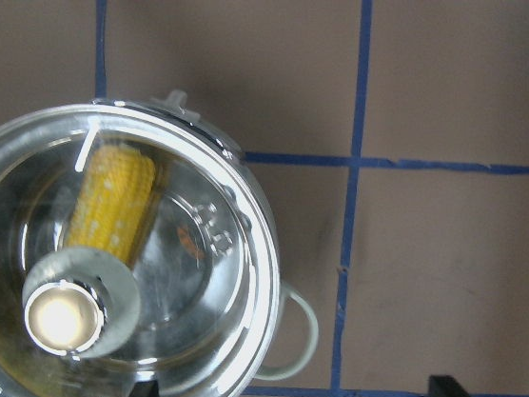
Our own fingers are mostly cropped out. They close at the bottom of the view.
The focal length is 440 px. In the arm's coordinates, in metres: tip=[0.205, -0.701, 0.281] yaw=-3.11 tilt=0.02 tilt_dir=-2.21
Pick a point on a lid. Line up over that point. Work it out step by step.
Lid: pixel (200, 286)
Where the gripper would land: (273, 299)
Gap right in the image ≈ -0.061 m
Gap up in the image ≈ -0.009 m (as if seen from straight overhead; perspective puts the point's pixel above the landing spot)
Image right, in the arm's axes = (cos(yaw), sin(yaw)) = (cos(-3.11), sin(-3.11)) = (-1.000, -0.032)
Image up, in the arm's axes = (-sin(yaw), cos(yaw)) = (0.032, -1.000)
Move = gap right × image right + gap up × image up = -0.061 × (-1.000, -0.032) + (-0.009) × (0.032, -1.000) = (0.061, 0.011) m
Goal = tip + move = (0.205, -0.701) + (0.061, 0.011) = (0.266, -0.690) m
Length of the move = √(0.061² + 0.011²) = 0.062 m
Lined up already (within 0.02 m)? 0.062 ≥ 0.02, so no
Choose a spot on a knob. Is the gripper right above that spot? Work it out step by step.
Knob: pixel (60, 318)
Where the gripper would land: (273, 299)
Gap right in the image ≈ -0.116 m
Gap up in the image ≈ 0.008 m (as if seen from straight overhead; perspective puts the point's pixel below the landing spot)
Image right, in the arm's axes = (cos(yaw), sin(yaw)) = (cos(-3.11), sin(-3.11)) = (-1.000, -0.032)
Image up, in the arm's axes = (-sin(yaw), cos(yaw)) = (0.032, -1.000)
Move = gap right × image right + gap up × image up = -0.116 × (-1.000, -0.032) + 0.008 × (0.032, -1.000) = (0.116, -0.004) m
Goal = tip + move = (0.205, -0.701) + (0.116, -0.004) = (0.321, -0.705) m
Length of the move = √(0.116² + (-0.004)²) = 0.116 m
Lined up (within 0.02 m)? 0.116 ≥ 0.02, so no
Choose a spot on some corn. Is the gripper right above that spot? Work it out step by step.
Corn: pixel (108, 204)
Where the gripper would land: (273, 299)
Gap right in the image ≈ -0.119 m
Gap up in the image ≈ 0.066 m
Image right, in the arm's axes = (cos(yaw), sin(yaw)) = (cos(-3.11), sin(-3.11)) = (-1.000, -0.032)
Image up, in the arm's axes = (-sin(yaw), cos(yaw)) = (0.032, -1.000)
Move = gap right × image right + gap up × image up = -0.119 × (-1.000, -0.032) + 0.066 × (0.032, -1.000) = (0.121, -0.062) m
Goal = tip + move = (0.205, -0.701) + (0.121, -0.062) = (0.326, -0.763) m
Length of the move = √(0.121² + (-0.062)²) = 0.136 m
Lined up (within 0.02 m)? 0.136 ≥ 0.02, so no
